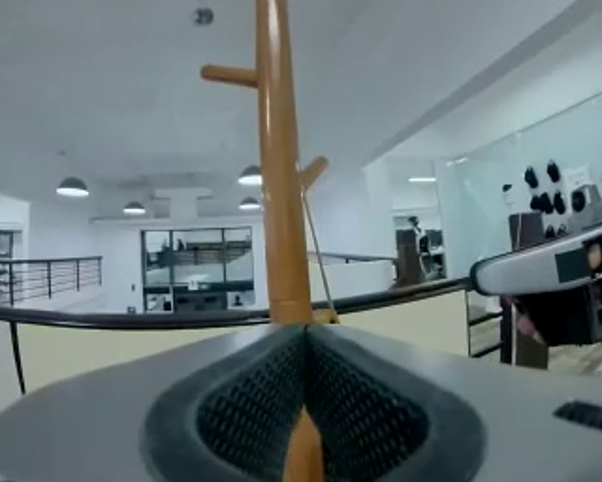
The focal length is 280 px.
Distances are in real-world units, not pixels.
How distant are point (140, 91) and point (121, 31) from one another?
44.53 inches

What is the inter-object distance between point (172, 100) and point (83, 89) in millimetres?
1292

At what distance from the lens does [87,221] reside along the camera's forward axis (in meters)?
6.083

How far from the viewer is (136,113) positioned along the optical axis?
3.790 meters

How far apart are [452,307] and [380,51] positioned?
247.3 centimetres

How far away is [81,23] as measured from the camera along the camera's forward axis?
1.958 m

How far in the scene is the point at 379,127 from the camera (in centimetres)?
267.7

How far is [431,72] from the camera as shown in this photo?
1797 millimetres

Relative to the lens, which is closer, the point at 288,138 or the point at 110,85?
the point at 288,138

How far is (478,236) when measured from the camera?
12.791 ft

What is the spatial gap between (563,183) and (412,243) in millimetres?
2002

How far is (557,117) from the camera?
93.35 inches

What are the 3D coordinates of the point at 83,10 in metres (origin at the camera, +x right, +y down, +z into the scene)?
(-2.201, -2.171, 1.806)

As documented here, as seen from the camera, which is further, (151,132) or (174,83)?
(151,132)

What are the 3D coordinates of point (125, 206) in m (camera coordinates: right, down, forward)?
(-4.212, -0.705, 6.152)

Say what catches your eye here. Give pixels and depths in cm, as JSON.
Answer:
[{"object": "rack", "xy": [279, 140], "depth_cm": 21.0}]

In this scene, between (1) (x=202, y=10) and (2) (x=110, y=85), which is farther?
(2) (x=110, y=85)

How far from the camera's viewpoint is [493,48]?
4.089 ft
